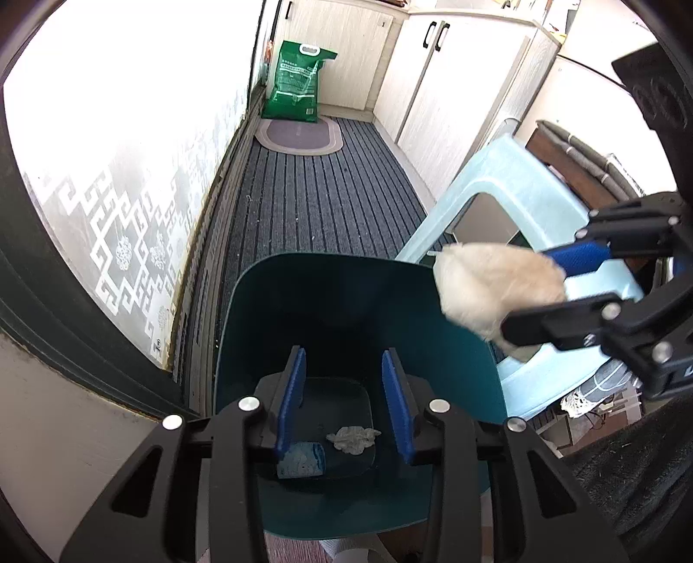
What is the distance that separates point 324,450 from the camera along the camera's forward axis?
0.365 meters

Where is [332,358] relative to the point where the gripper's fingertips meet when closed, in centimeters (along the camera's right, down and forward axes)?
(-1.7, 7.5, 26.9)

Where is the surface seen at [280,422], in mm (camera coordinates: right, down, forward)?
(-20, 42, 74)

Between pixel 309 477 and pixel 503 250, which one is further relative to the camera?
pixel 309 477

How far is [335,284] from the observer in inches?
10.39

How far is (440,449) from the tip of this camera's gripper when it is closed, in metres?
0.074

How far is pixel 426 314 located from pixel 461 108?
66.2cm

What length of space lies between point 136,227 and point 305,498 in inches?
16.24

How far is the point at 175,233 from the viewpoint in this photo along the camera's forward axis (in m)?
0.298

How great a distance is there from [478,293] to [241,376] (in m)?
0.190

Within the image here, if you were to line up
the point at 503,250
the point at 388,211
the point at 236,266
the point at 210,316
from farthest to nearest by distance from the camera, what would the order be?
1. the point at 388,211
2. the point at 236,266
3. the point at 210,316
4. the point at 503,250

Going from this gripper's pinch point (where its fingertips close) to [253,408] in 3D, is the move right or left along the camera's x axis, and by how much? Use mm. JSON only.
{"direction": "left", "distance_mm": 28}

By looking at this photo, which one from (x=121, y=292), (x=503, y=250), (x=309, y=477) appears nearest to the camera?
(x=503, y=250)

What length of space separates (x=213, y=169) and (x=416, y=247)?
1.407 ft

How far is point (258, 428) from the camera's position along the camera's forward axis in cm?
7.1

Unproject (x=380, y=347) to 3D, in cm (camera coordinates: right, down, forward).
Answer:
(5.1, 8.6, 36.6)

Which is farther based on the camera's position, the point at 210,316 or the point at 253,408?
the point at 210,316

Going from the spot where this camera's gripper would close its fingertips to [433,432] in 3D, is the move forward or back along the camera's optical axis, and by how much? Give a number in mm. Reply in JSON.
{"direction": "back", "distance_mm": 61}

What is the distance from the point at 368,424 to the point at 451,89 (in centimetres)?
91.3

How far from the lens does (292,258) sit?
0.228 m

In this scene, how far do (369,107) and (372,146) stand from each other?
37.7 centimetres

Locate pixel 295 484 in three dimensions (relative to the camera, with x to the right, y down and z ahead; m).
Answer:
(-0.073, 0.299, 0.315)

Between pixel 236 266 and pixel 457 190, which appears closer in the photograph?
pixel 457 190

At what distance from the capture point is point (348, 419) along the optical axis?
1.343ft

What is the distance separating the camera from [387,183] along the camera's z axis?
0.893 m

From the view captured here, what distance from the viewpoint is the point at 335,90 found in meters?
1.107

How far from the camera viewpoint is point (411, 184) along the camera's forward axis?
36.48 inches
